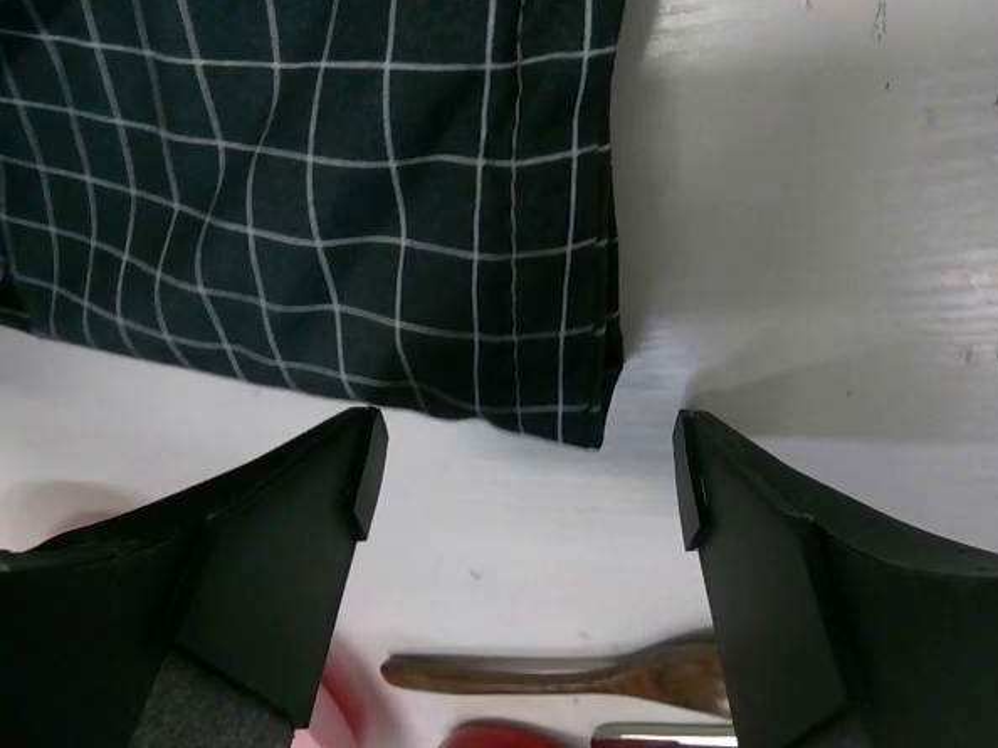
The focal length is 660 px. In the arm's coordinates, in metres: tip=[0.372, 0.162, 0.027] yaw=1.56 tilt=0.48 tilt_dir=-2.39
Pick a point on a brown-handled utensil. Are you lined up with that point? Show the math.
Brown-handled utensil: at (677, 673)
Where the gripper would land: (526, 424)
Gap right in the image ~ 0.042 m
Gap up in the image ~ -0.079 m
Image right, in the arm's axes = (cos(yaw), sin(yaw)) = (cos(1.56), sin(1.56)) = (0.011, 1.000)
Image up, in the arm's axes = (-sin(yaw), cos(yaw)) = (-1.000, 0.011)
Move = gap right * image right + gap up * image up = 0.042 * (0.011, 1.000) + (-0.079) * (-1.000, 0.011) = (0.079, 0.041) m
Goal = tip + move = (0.372, 0.162) + (0.079, 0.041) = (0.451, 0.203) m
Distance to move = sqrt(0.079**2 + 0.041**2) = 0.089 m
Lined up (within 0.02 m)? 0.089 >= 0.02, so no
